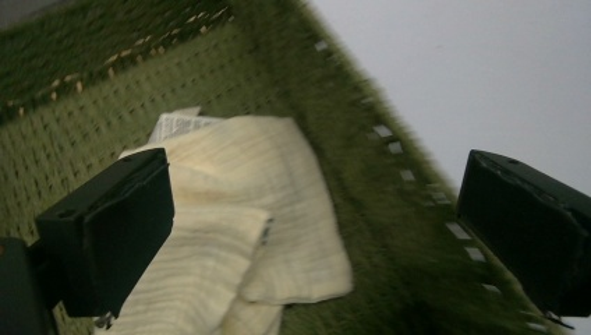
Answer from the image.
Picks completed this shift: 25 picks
Estimate how far from the lens the spot at (x=177, y=126) is.
23.8 cm
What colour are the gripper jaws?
Black
Depth reading at the cloth at (x=279, y=203)?
22.7 cm
For this image, determine the depth of the point at (x=506, y=317).
12.1 cm
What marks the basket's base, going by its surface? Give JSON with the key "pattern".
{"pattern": "rows of small holes"}
In this image, which is closer: the basket wall at (x=397, y=231) or the point at (x=226, y=124)?
the basket wall at (x=397, y=231)
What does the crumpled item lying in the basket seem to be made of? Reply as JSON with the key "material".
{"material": "fabric"}
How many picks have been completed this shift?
25 picks
